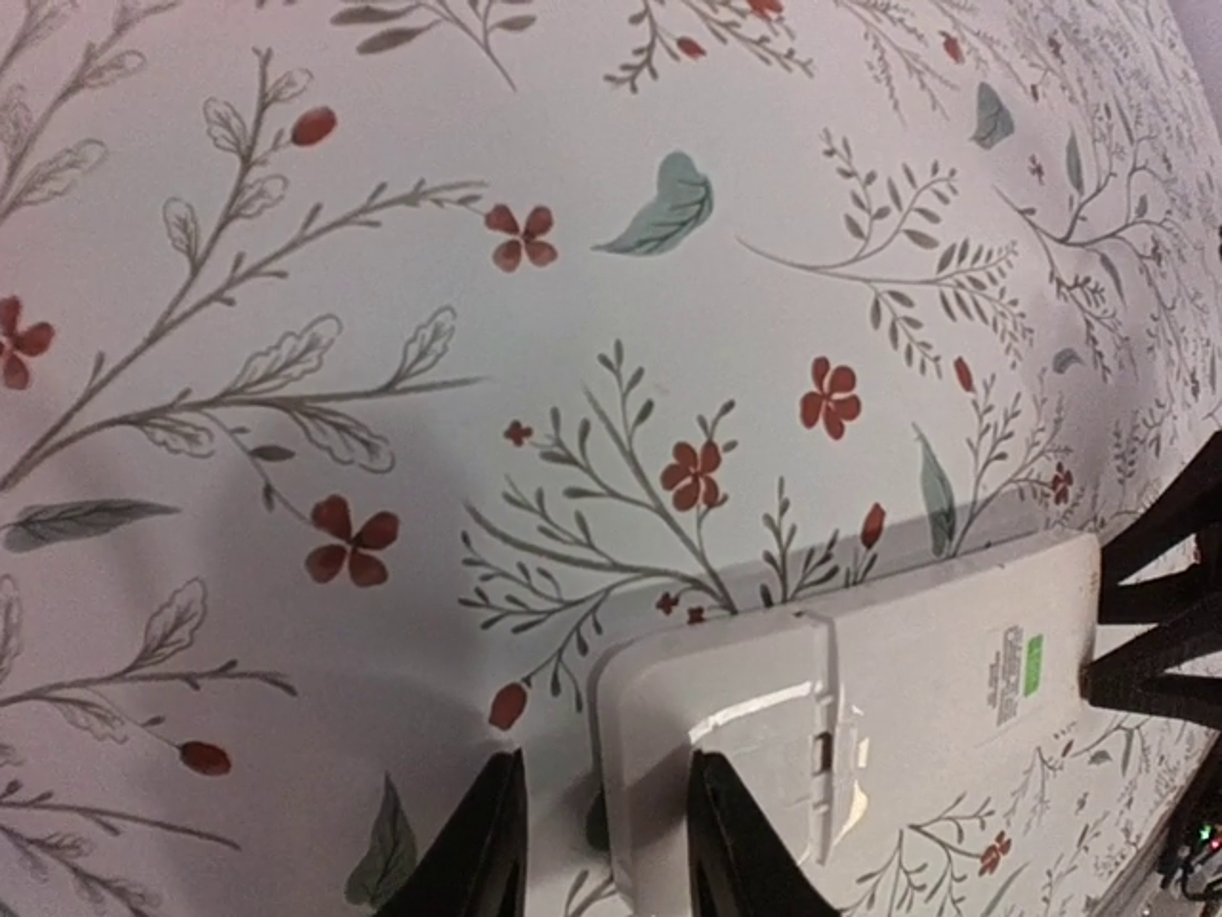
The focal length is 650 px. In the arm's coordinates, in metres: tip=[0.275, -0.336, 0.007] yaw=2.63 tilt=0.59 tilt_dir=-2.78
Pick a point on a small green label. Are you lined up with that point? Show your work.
Small green label: at (1037, 640)
Where the gripper would land: (606, 784)
Gap right in the picture ≈ 0.109 m
Gap up in the picture ≈ 0.006 m
Picture right, in the arm's axes = (cos(yaw), sin(yaw)) = (cos(2.63), sin(2.63)) = (-0.872, 0.490)
Picture up, in the arm's axes = (-sin(yaw), cos(yaw)) = (-0.490, -0.872)
Move = gap right × picture right + gap up × picture up = 0.109 × (-0.872, 0.490) + 0.006 × (-0.490, -0.872) = (-0.098, 0.048) m
Goal = tip + move = (0.275, -0.336) + (-0.098, 0.048) = (0.177, -0.288) m
Length of the move = √((-0.098)² + 0.048²) = 0.109 m
Lined up (within 0.02 m)? 0.109 ≥ 0.02, so no
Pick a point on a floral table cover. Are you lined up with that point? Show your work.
Floral table cover: at (461, 344)
Where the gripper would land: (606, 784)
Gap right in the picture ≈ -0.019 m
Gap up in the picture ≈ 0.068 m
Picture right, in the arm's axes = (cos(yaw), sin(yaw)) = (cos(2.63), sin(2.63)) = (-0.872, 0.490)
Picture up, in the arm's axes = (-sin(yaw), cos(yaw)) = (-0.490, -0.872)
Move = gap right × picture right + gap up × picture up = -0.019 × (-0.872, 0.490) + 0.068 × (-0.490, -0.872) = (-0.017, -0.069) m
Goal = tip + move = (0.275, -0.336) + (-0.017, -0.069) = (0.258, -0.405) m
Length of the move = √((-0.017)² + (-0.069)²) = 0.071 m
Lined up (within 0.02 m)? 0.071 ≥ 0.02, so no
